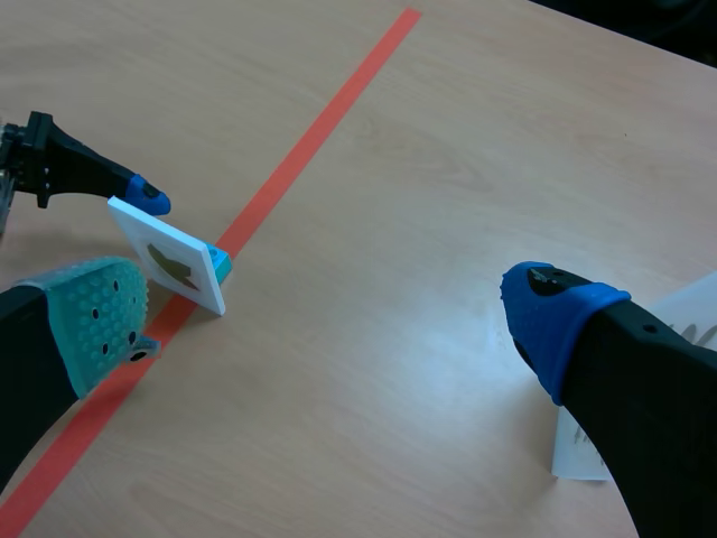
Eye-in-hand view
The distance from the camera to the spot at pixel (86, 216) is thirty-five centimetres.
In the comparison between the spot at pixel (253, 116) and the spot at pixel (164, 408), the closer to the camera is the spot at pixel (164, 408).
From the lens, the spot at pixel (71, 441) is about twenty-eight centimetres away.
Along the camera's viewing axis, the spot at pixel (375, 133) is forty-two centimetres out.
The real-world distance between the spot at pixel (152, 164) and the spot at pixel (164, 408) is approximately twenty-one centimetres.
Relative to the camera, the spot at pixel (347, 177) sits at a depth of thirty-nine centimetres.
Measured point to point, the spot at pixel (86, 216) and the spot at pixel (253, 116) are seventeen centimetres apart.
